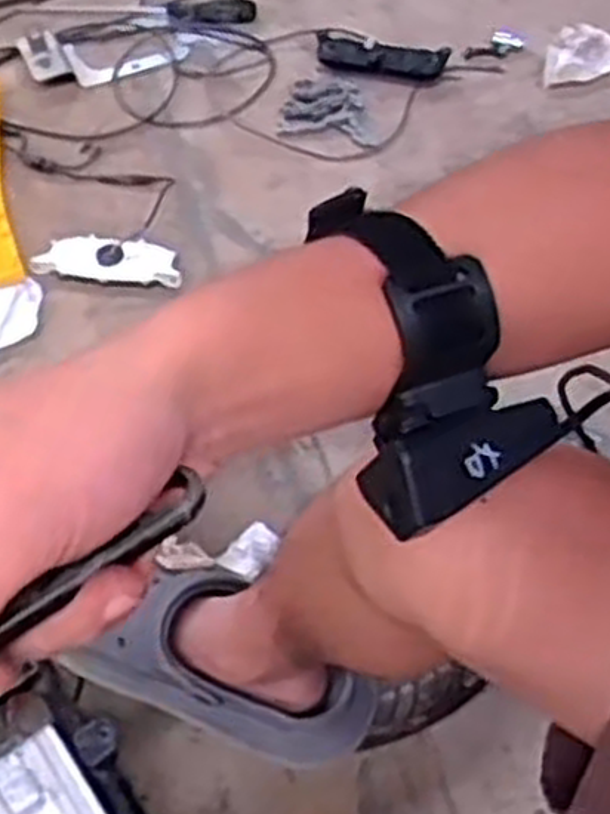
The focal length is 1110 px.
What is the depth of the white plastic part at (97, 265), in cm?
116.3
